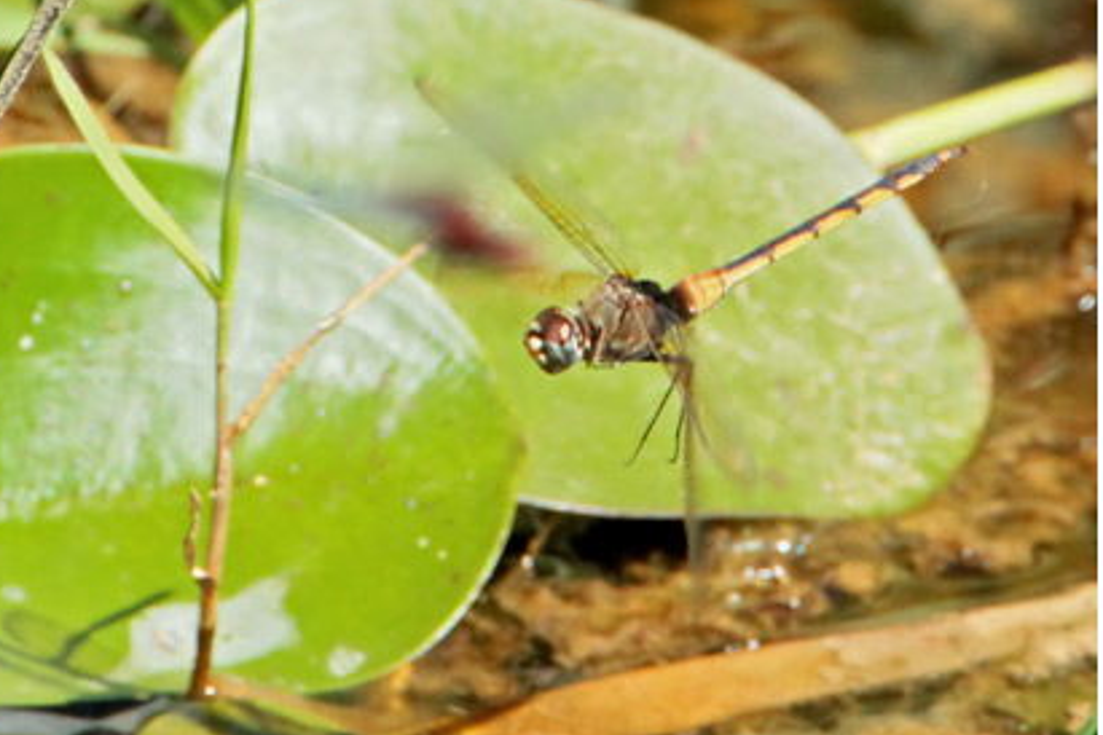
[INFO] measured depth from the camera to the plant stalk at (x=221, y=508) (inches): 8.8
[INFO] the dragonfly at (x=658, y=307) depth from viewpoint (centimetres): 24.7
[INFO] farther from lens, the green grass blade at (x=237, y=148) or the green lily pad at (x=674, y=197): green lily pad
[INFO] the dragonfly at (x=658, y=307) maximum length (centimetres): 4.1
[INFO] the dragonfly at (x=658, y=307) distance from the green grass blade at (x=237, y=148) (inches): 2.1
